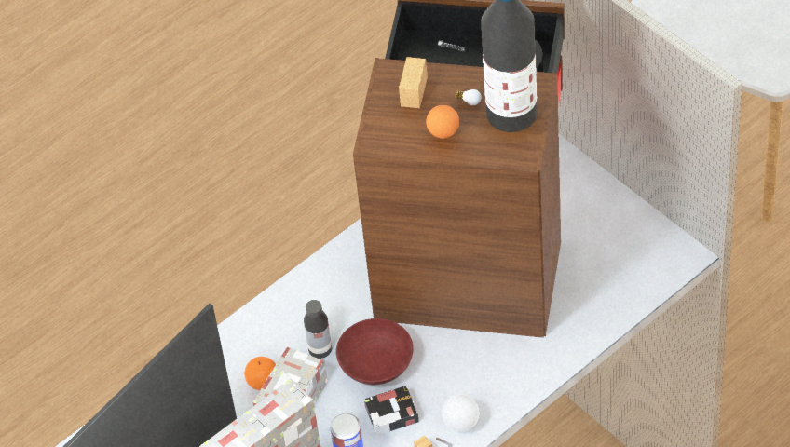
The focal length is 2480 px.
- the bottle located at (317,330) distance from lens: 450 cm
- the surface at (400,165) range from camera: 424 cm
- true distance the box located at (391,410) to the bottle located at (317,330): 20 cm
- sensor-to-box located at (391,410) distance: 446 cm
